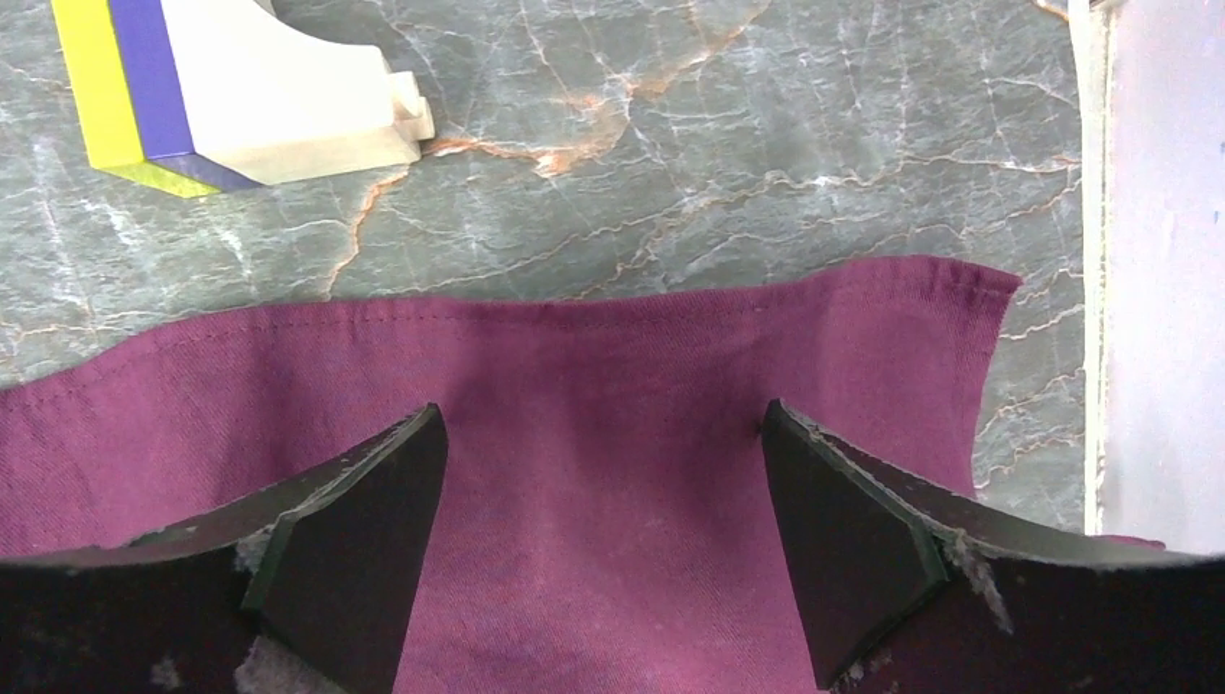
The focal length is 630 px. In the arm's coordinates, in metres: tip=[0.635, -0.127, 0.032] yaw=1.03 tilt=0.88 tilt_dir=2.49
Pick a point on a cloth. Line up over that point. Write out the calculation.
Cloth: pixel (605, 586)
Spot straight below the gripper: (596, 413)
Offset right in the picture ≈ 0.004 m
Offset up in the picture ≈ -0.047 m
Picture right, in the arm's axes = (cos(yaw), sin(yaw)) = (cos(1.03), sin(1.03)) = (0.515, 0.857)
Picture up, in the arm's axes = (-sin(yaw), cos(yaw)) = (-0.857, 0.515)
Move = offset right * picture right + offset up * picture up = 0.004 * (0.515, 0.857) + (-0.047) * (-0.857, 0.515) = (0.042, -0.021) m
Target = tip + move = (0.635, -0.127) + (0.042, -0.021) = (0.677, -0.148) m
Distance to move = sqrt(0.042^2 + (-0.021)^2) = 0.047 m
Lined up to begin with (within 0.02 m)? 0.047 >= 0.02, so no
